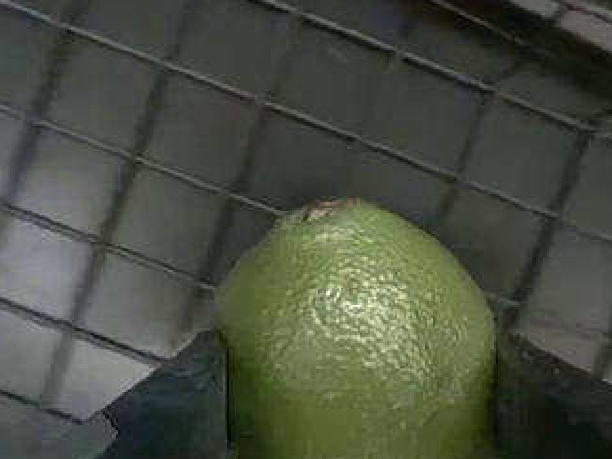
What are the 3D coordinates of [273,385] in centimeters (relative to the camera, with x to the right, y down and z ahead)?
(-0.5, 2.5, 10.0)

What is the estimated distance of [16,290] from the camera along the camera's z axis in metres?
0.18

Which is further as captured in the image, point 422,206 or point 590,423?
point 422,206

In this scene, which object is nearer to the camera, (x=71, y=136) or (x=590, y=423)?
(x=590, y=423)

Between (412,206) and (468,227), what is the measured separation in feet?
0.05

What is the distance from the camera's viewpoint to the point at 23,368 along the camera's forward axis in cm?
17.7

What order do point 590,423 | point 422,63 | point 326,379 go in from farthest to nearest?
point 422,63
point 326,379
point 590,423

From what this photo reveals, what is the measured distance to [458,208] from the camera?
172 mm

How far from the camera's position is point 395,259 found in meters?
0.10

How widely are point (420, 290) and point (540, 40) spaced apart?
9.4 centimetres

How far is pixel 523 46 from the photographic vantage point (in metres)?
0.17

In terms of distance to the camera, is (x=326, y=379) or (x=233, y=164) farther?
(x=233, y=164)

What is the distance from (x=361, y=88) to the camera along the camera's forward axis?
0.17 m

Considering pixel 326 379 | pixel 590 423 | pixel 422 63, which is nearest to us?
pixel 590 423

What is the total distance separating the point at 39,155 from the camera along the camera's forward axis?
0.576 feet

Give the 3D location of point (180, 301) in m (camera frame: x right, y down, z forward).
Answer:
(-0.035, 0.021, 0.175)

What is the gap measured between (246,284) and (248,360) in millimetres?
14

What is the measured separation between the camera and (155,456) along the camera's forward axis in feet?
0.21

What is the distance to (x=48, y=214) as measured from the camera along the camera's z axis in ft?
0.58

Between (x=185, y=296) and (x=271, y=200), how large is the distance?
3.6cm

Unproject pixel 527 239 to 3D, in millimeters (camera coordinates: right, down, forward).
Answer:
(61, 3, 172)

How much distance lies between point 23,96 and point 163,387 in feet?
0.41

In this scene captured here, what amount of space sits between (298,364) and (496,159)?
0.10 meters
